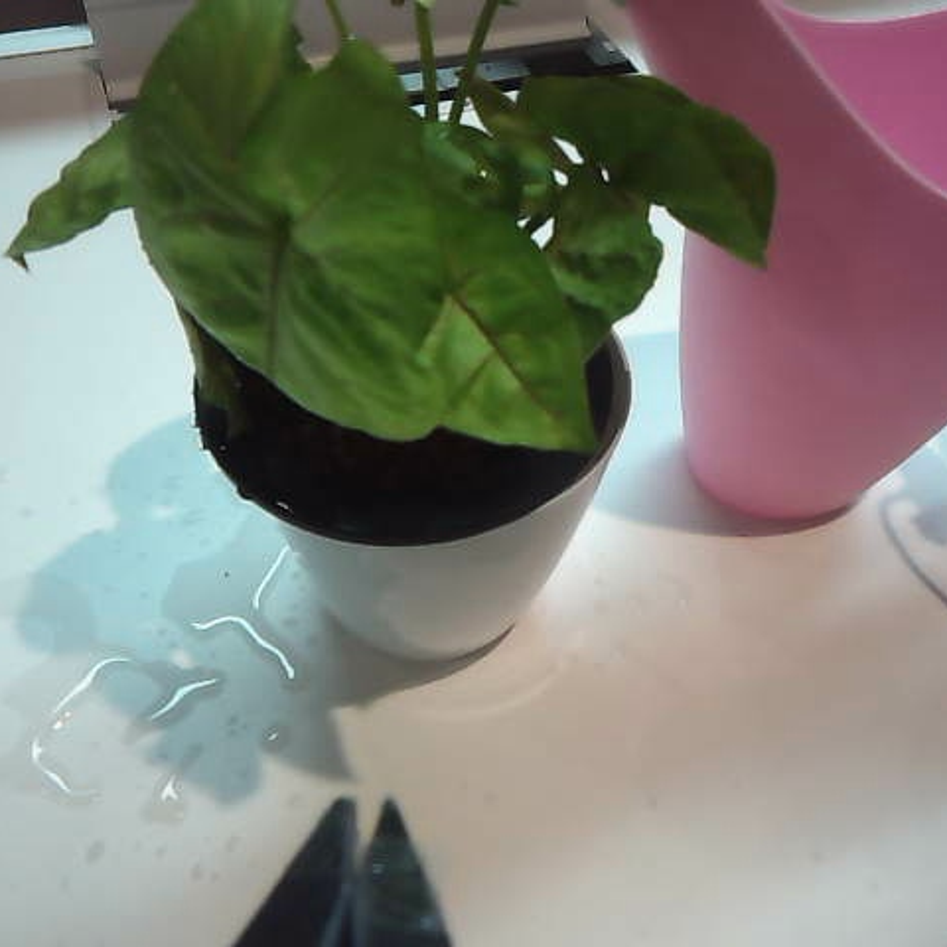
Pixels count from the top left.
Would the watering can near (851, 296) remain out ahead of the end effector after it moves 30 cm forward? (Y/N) N
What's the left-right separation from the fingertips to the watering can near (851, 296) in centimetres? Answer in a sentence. Seen from the wrist camera, the watering can near (851, 296) is offset from the fingertips by 13.4 cm to the right.
